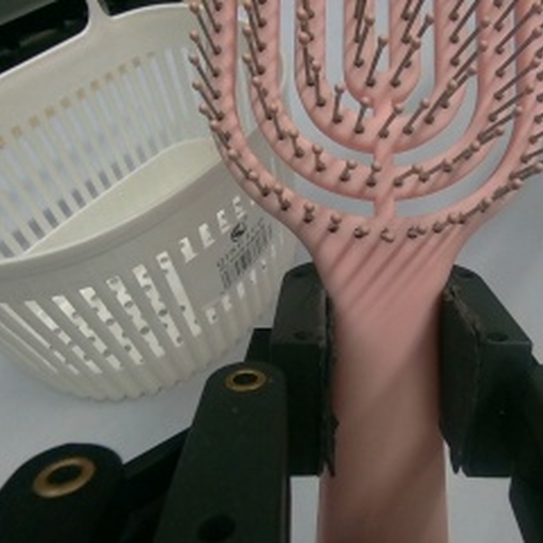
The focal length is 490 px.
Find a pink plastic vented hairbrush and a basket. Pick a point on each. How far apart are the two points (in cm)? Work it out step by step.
Pink plastic vented hairbrush: at (383, 116), depth: about 7.7 cm
Basket: at (57, 211), depth: about 23.4 cm
Gap across the image: about 14.1 cm
Depth gap = 23.4 - 7.7 = 15.7 cm
Distance = sqrt(gap across the image^2 + depth gap^2) = sqrt(14.1^2 + 15.7^2) = 21.1 cm
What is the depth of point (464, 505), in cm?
18.6
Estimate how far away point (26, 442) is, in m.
0.205
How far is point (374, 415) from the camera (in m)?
0.086
